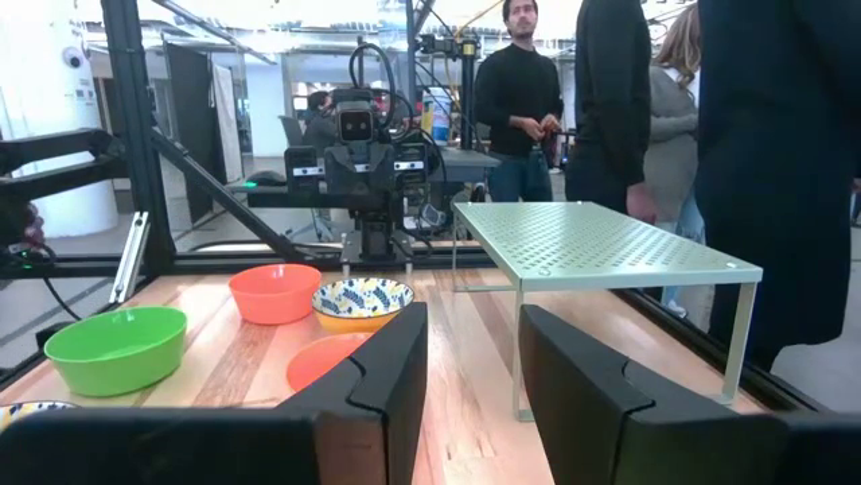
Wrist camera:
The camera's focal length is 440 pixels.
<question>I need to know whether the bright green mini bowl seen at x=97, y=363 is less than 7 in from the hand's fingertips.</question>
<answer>No.</answer>
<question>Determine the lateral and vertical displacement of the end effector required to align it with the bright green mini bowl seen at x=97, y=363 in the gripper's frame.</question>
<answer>Left 12.4 in, then down 6.9 in.</answer>
